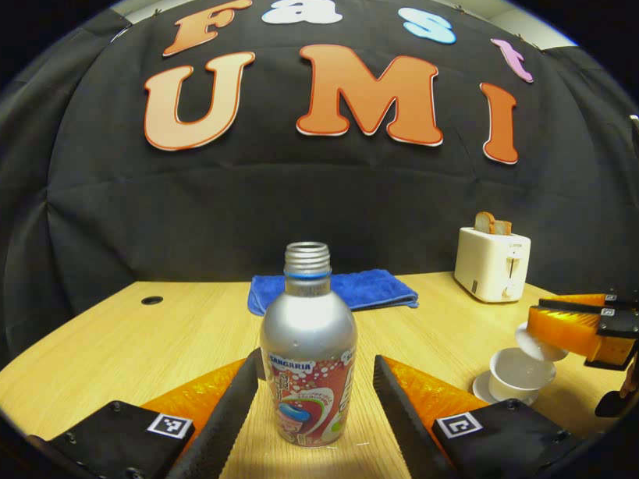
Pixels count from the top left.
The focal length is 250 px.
[INFO] the spot at pixel (368, 104) depth (from camera) (m): 0.488
[INFO] the spot at pixel (334, 140) depth estimate (m): 0.507
[INFO] depth reading for the spot at pixel (282, 93) (m): 0.469
[INFO] Euclidean the spot at pixel (449, 95)–the spot at pixel (368, 104) (m): 0.258
